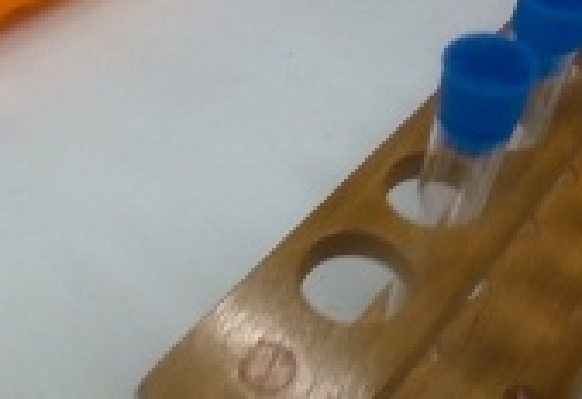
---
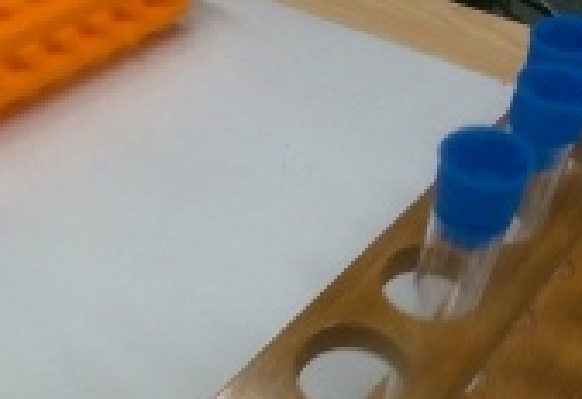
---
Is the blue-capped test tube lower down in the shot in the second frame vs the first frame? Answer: yes
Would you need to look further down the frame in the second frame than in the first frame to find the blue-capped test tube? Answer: yes
